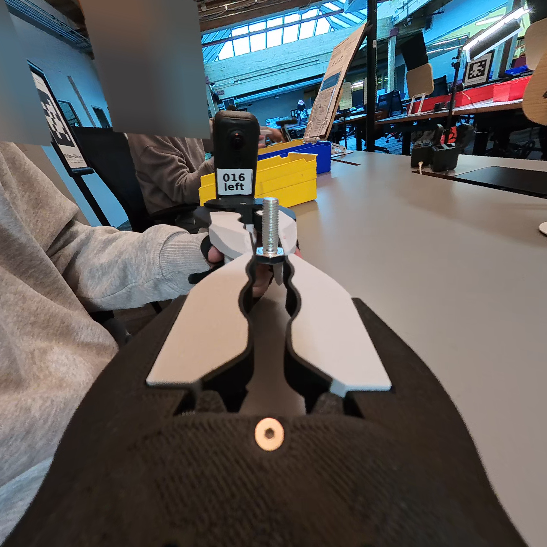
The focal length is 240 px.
What's the z-distance of the spot at pixel <7, 312> from the camera?
A: 208 millimeters
B: 148 millimeters
C: 105 millimeters
D: 292 millimeters
A
What distance is the spot at pixel <372, 544> from the camera at?
A: 39 millimeters
B: 60 millimeters
A
Checking: how far is the spot at pixel <290, 143> from my camera right now?
A: 1186 millimeters
B: 123 millimeters
C: 262 millimeters
D: 557 millimeters
A
Tell which is farther away: the spot at pixel <406, 360> or the spot at pixel <348, 101>.
A: the spot at pixel <348, 101>
B: the spot at pixel <406, 360>
A
Is the spot at pixel <65, 85> further away from the camera than the spot at pixel <462, 328>?
A: No
B: Yes
B
Give me the direct distance from the spot at pixel <65, 85> to the spot at pixel <372, 544>.
A: 5438 millimeters
B: 557 millimeters
C: 2544 millimeters
D: 1190 millimeters
A
Let me check the distance from the spot at pixel <406, 360> to the spot at pixel <462, 328>.
A: 182 millimeters
B: 110 millimeters
A
